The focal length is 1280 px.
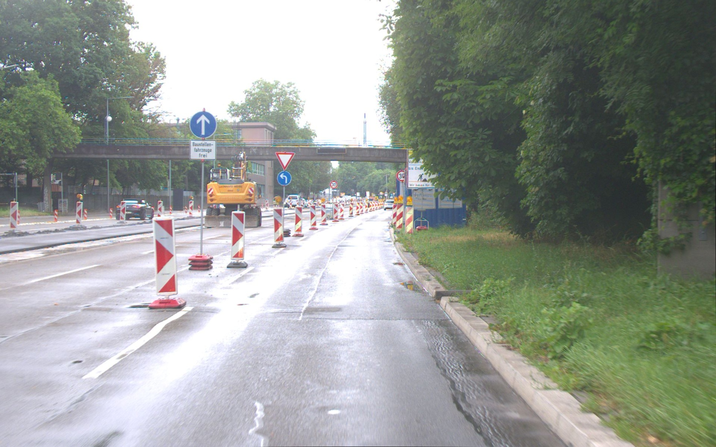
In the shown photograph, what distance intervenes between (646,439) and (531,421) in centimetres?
151

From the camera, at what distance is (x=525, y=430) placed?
334 inches

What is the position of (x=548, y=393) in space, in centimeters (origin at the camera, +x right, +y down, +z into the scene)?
(139, 125, 918)

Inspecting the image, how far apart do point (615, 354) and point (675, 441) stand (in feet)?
10.6

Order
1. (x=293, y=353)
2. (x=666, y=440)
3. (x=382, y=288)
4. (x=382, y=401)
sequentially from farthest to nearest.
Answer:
(x=382, y=288) > (x=293, y=353) > (x=382, y=401) > (x=666, y=440)

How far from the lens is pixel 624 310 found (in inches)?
521

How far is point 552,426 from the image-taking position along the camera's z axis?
338 inches

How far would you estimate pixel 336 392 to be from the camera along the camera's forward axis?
1003 cm

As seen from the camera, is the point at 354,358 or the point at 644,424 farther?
the point at 354,358

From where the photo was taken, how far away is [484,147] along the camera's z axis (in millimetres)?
27600

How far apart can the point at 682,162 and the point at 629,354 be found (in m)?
7.12

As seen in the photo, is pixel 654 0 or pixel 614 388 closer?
pixel 614 388

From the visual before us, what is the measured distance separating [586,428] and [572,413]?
58cm

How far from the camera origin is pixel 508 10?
18279 millimetres

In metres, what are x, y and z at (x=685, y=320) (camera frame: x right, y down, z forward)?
(2.75, 0.84, 10.65)

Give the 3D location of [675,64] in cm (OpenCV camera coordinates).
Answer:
(388, -187, 1551)

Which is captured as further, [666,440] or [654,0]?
[654,0]

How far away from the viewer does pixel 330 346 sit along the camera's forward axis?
43.1 feet

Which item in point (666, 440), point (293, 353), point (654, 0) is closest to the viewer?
point (666, 440)

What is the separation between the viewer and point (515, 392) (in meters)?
10.3

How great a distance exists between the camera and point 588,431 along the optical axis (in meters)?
7.75

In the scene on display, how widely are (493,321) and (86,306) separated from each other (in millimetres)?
6072

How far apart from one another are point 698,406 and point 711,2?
31.4ft
